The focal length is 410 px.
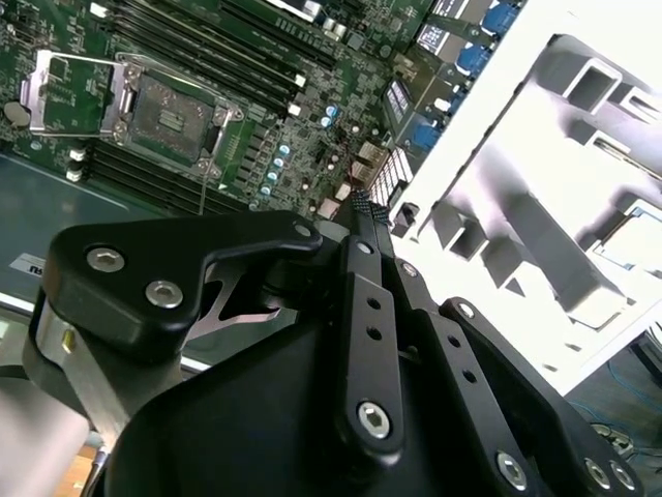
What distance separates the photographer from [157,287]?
74 millimetres

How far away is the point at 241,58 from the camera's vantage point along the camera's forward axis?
30.4cm

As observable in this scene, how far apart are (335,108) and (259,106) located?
0.061 meters

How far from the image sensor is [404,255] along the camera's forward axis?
418 mm

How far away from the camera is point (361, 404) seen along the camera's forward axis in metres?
0.065

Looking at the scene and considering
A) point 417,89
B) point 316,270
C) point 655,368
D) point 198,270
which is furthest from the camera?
point 655,368

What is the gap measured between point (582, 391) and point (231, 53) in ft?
6.418

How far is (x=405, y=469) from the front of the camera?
6.6 cm

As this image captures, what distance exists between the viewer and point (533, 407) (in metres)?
0.090

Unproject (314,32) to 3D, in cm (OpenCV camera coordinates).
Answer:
(-1.0, -15.4, 29.4)

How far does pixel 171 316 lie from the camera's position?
7.0 centimetres

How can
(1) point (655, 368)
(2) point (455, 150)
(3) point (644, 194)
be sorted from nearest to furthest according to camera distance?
(2) point (455, 150) → (3) point (644, 194) → (1) point (655, 368)

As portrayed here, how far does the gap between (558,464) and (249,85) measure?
0.307m

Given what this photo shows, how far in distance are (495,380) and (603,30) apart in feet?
1.052

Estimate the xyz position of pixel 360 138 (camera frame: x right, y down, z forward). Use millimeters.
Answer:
(25, -87, 332)

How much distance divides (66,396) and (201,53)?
0.934ft

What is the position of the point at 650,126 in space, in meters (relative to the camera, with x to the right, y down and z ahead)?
(0.266, -0.099, 0.336)

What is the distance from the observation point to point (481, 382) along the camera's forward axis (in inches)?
3.26

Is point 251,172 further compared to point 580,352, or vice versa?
point 580,352

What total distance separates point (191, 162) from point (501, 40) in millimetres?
261

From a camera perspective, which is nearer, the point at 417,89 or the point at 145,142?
the point at 417,89

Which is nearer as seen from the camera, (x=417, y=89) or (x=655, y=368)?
(x=417, y=89)

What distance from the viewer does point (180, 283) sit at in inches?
3.04
